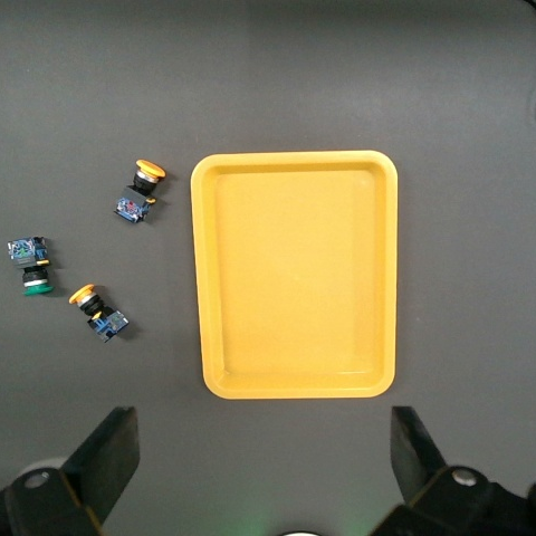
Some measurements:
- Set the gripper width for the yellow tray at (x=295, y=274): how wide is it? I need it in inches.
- 10.5 inches
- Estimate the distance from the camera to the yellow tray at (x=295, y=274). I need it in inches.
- 23.7 inches
